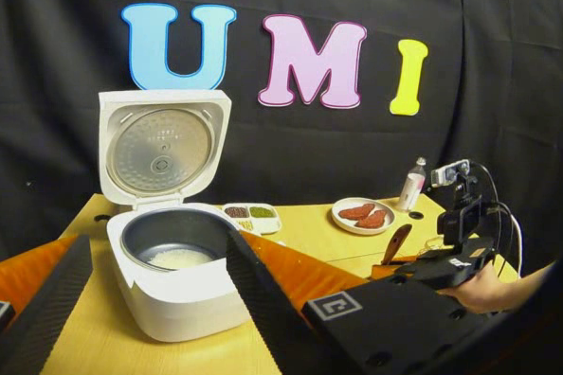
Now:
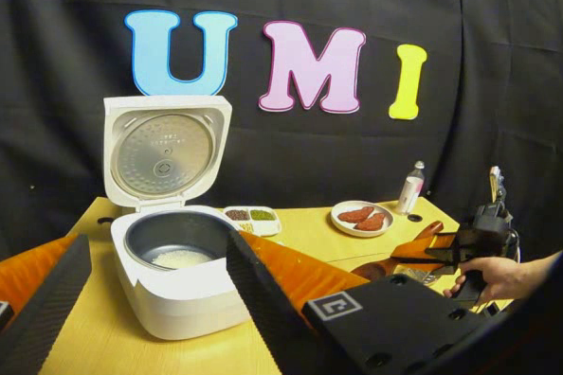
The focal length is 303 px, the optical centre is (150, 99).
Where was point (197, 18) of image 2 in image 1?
[195, 11]
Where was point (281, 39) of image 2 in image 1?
[280, 32]
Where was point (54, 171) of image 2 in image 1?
[50, 168]
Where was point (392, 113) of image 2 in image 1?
[393, 108]
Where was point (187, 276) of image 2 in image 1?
[185, 278]
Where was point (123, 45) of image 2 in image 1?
[120, 39]
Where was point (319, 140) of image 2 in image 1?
[320, 136]
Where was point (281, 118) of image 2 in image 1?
[280, 113]
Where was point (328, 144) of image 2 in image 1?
[328, 140]
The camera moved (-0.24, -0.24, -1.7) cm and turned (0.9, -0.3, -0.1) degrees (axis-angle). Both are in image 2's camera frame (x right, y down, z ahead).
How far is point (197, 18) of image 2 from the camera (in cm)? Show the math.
Match in image 1: (195, 11)
Lens distortion: too large to triangulate
Depth ~ 87.0 cm
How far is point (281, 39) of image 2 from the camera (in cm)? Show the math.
Match in image 1: (280, 32)
Lens distortion: too large to triangulate
Depth ~ 85.0 cm
